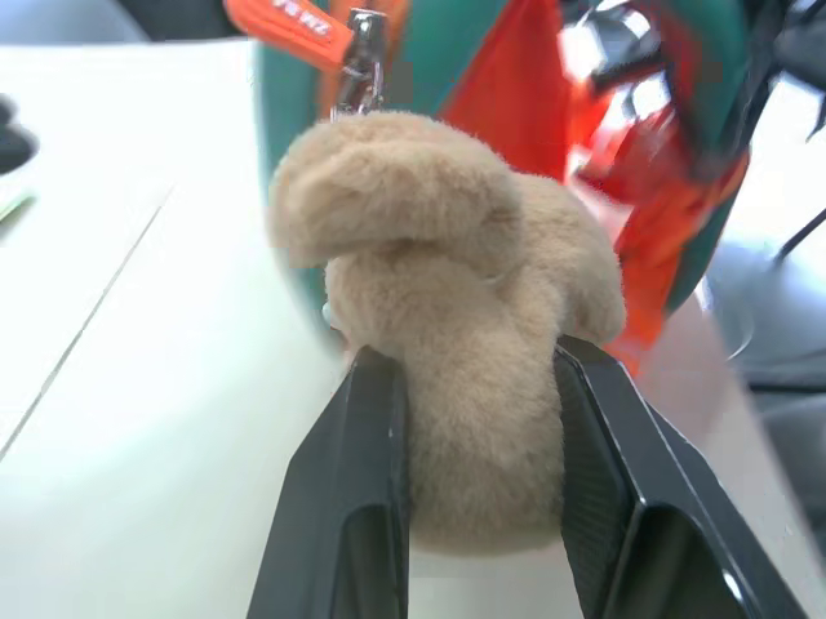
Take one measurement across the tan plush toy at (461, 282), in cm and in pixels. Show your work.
Physical span ≈ 6.2 cm
Edge pixels: (377, 113), (561, 481)
Apparent span = √((561 - 377)² + (481 - 113)²) = 411 px
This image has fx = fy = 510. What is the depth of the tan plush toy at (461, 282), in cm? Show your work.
Depth = focal length · physical span / apparent span = 510 · 6.2 / 411 = 7.7 cm
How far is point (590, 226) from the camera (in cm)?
10.1
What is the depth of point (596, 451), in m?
0.064
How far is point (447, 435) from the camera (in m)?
0.074
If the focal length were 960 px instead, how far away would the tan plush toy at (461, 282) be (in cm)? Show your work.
Depth = focal length · physical span / apparent span = 960 · 6.2 / 411 = 14.5 cm
